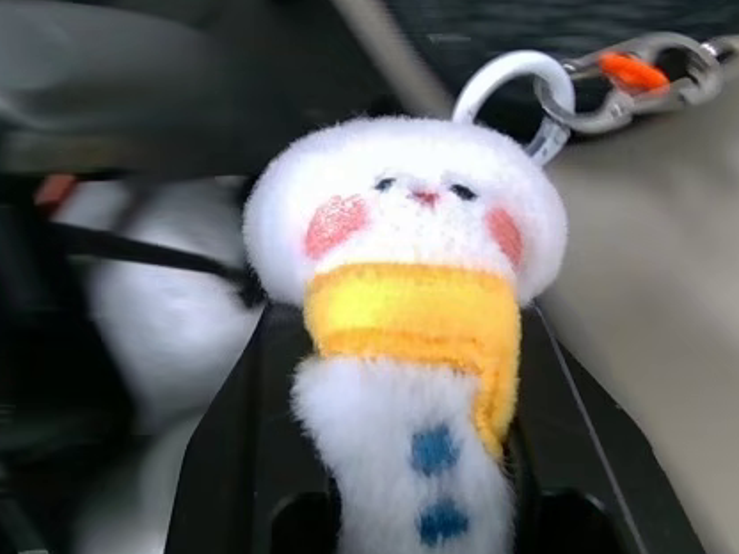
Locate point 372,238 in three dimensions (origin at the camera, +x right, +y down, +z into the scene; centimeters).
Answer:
(0.0, -0.4, 6.7)

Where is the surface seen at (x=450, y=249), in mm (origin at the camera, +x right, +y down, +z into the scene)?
(8, -3, 66)

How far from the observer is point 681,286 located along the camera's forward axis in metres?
0.13

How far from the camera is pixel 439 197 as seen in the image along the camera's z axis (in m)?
0.07

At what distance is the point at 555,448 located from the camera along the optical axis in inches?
2.49

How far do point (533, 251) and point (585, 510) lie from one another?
2.8 cm

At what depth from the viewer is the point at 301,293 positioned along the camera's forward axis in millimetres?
73

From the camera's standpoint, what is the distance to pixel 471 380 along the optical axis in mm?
62

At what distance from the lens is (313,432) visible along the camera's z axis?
0.06 meters

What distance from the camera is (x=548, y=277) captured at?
8.1 centimetres

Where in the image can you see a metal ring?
(524, 96)

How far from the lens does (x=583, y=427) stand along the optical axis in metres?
0.07
